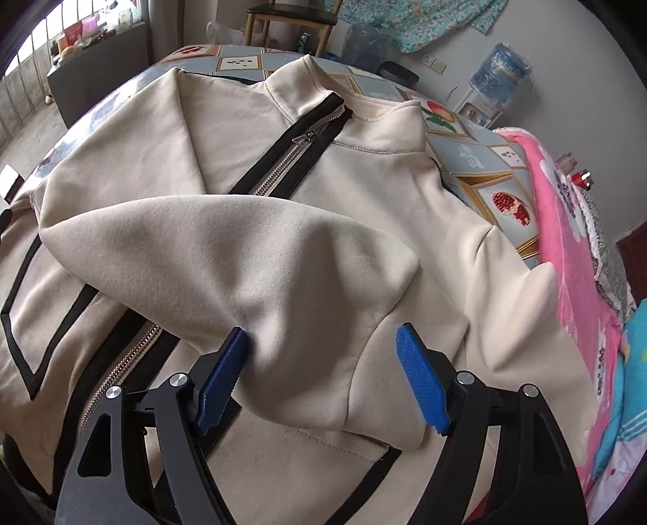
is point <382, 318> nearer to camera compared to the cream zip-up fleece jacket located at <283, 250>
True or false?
false

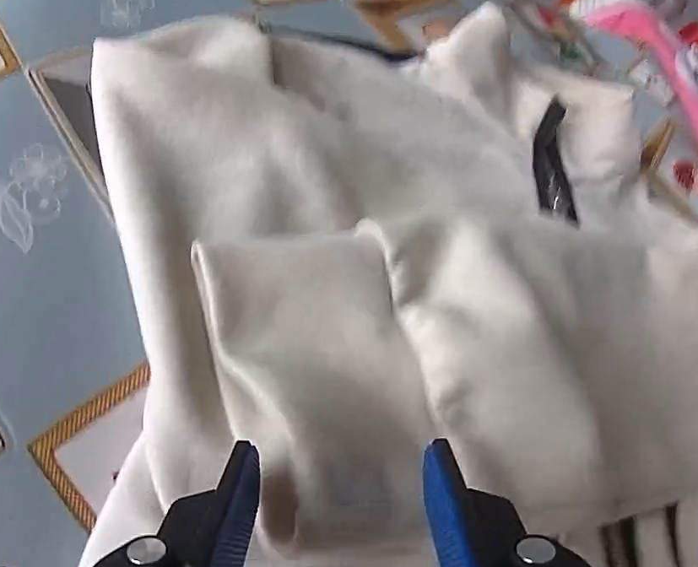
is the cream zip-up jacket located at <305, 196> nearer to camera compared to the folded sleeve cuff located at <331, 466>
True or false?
false

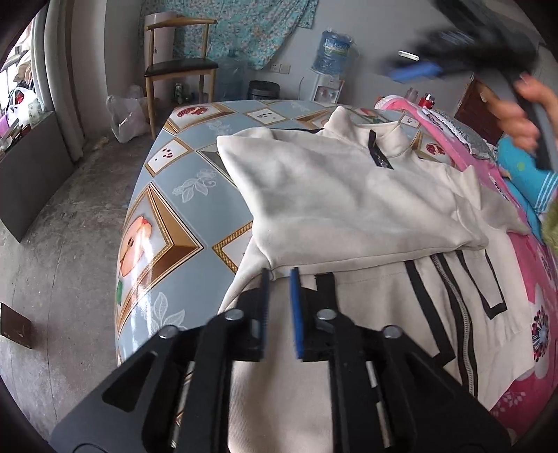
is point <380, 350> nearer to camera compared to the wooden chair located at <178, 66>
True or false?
true

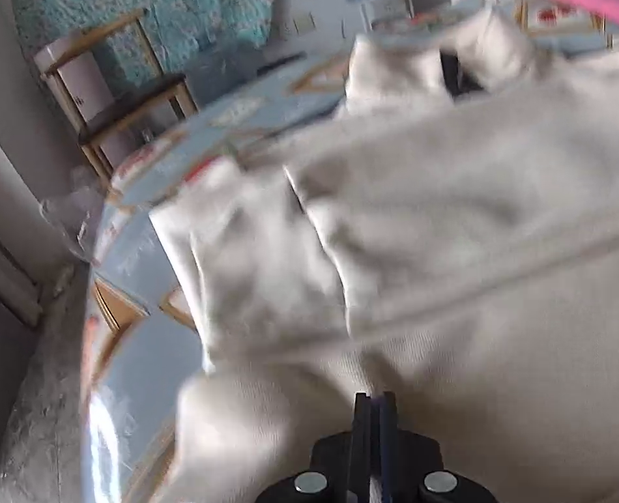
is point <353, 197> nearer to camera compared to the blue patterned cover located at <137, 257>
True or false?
true

